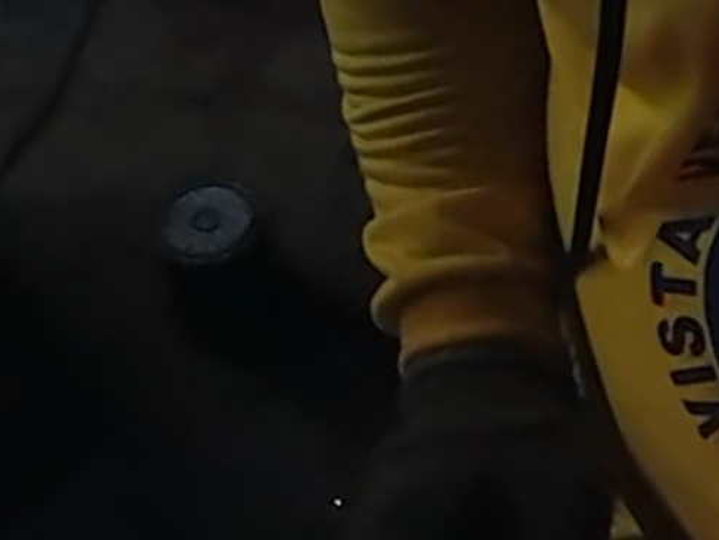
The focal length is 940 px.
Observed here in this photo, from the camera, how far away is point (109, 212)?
1747mm

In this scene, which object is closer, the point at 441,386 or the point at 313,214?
the point at 441,386

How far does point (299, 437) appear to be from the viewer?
131.4cm

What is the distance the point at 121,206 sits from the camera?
1759 mm

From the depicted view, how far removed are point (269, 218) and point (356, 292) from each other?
6.59 inches

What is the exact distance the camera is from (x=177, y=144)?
182.2cm

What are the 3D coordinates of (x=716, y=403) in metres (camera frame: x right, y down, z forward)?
(0.093, 0.035, 0.249)

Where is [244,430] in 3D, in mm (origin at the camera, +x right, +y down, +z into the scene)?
(-155, 216, 1268)

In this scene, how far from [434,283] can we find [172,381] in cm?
91.0

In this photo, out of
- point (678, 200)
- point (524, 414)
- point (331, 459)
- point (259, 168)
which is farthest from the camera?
point (259, 168)

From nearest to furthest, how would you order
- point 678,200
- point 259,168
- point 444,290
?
point 678,200
point 444,290
point 259,168

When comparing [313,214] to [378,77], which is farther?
[313,214]

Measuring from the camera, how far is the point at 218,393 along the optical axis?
1243 mm

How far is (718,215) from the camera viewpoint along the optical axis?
24.1 cm

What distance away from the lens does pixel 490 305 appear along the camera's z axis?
1.104 ft

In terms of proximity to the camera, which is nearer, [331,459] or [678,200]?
[678,200]

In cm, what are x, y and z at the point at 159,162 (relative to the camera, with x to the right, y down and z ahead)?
(-38.4, -20.6, 179.2)

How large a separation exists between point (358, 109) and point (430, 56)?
3.9 centimetres

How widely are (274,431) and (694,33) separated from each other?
114.7 cm

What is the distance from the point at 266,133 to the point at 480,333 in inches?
48.59

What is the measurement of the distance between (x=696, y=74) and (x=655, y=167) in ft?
0.134

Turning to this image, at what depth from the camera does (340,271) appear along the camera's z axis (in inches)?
53.19

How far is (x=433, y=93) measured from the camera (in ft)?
1.143
